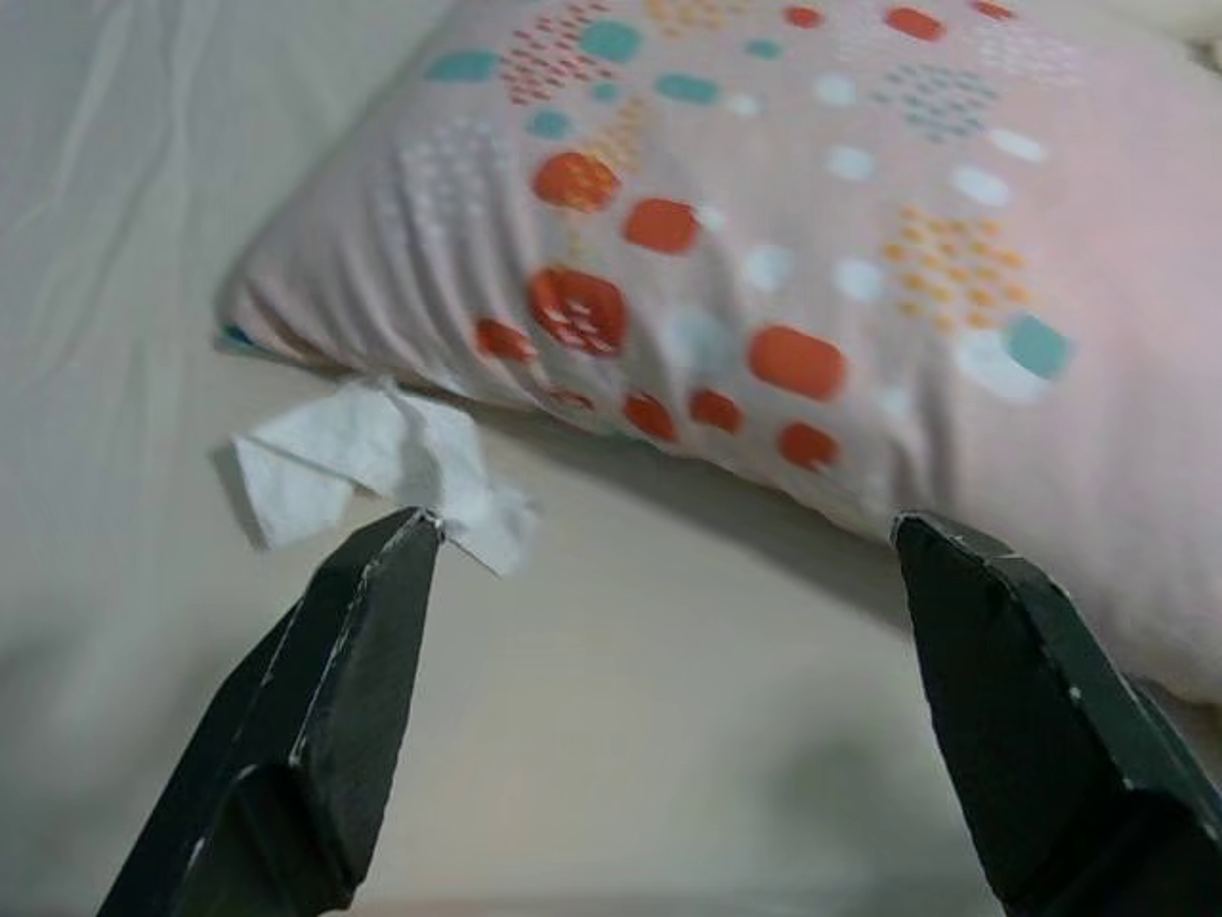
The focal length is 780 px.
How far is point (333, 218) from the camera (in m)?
0.365
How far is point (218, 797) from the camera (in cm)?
6.2
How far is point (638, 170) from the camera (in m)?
0.329
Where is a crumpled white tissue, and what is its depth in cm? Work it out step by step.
Pixel: (373, 459)
Edges: (214, 452), (512, 485)
Span in pixels = sqrt((512 - 214)^2 + (485 - 452)^2) = 300 px
True span ≈ 14.1 cm
Distance = focal length * true span / span in pixels = 780 * 14.1 / 300 = 36.7 cm
